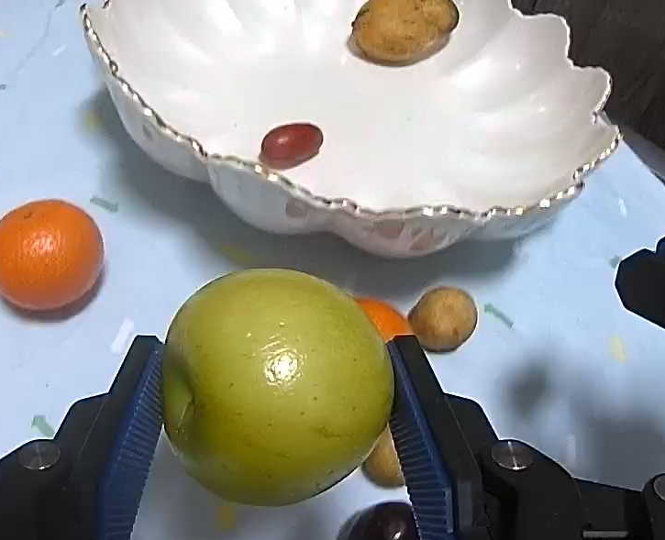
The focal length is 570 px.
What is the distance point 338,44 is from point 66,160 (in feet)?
0.645

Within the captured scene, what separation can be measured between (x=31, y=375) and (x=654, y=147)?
0.534 metres

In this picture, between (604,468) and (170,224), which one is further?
(170,224)

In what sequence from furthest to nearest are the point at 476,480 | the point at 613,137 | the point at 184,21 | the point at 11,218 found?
1. the point at 184,21
2. the point at 613,137
3. the point at 11,218
4. the point at 476,480

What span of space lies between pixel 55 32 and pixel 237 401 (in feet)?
1.098

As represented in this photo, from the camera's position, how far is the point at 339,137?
11.65 inches

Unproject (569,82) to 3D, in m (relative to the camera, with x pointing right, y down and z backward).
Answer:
(0.144, -0.107, -0.302)

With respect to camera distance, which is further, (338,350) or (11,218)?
(11,218)

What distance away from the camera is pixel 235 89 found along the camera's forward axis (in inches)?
12.09

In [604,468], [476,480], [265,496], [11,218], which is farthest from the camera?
[604,468]

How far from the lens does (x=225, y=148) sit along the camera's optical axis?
0.271 meters

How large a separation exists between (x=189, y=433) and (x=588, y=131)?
0.835ft

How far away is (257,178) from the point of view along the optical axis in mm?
176

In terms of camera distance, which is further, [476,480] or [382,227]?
[382,227]

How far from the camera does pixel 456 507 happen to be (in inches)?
2.78

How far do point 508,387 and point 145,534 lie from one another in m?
0.153

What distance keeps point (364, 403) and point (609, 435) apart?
0.178m

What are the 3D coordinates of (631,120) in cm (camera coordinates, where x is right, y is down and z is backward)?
(28.9, -13.2, -47.0)

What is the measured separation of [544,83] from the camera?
31.8cm

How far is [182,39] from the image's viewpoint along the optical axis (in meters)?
0.307

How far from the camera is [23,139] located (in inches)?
9.97

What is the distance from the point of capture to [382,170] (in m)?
0.285

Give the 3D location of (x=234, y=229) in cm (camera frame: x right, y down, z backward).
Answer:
(-4.4, -1.8, -25.1)
